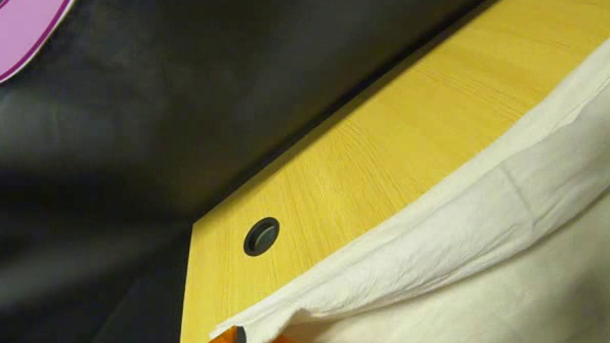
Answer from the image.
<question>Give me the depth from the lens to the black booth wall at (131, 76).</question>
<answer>about 11.0 in</answer>
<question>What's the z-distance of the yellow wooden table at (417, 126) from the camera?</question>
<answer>about 12.8 in</answer>
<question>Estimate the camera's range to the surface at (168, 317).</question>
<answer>about 19.0 in</answer>
